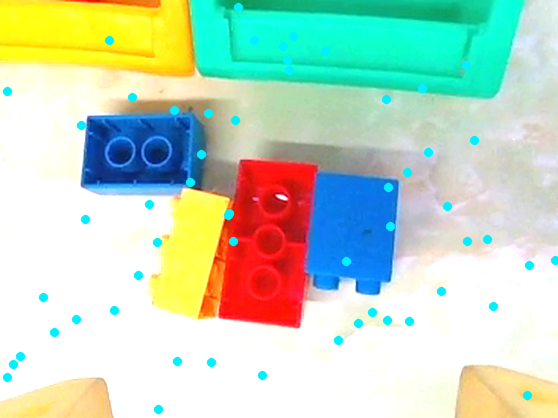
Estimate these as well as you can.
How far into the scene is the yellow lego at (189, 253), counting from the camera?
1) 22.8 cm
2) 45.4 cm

1

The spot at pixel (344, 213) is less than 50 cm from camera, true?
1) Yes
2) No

1

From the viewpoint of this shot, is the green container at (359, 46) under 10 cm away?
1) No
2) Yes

1

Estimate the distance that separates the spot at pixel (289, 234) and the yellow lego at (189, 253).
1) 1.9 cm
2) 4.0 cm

2

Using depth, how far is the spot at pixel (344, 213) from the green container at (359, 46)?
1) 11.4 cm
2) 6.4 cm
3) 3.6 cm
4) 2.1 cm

2

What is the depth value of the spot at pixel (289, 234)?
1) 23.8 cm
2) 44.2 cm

1

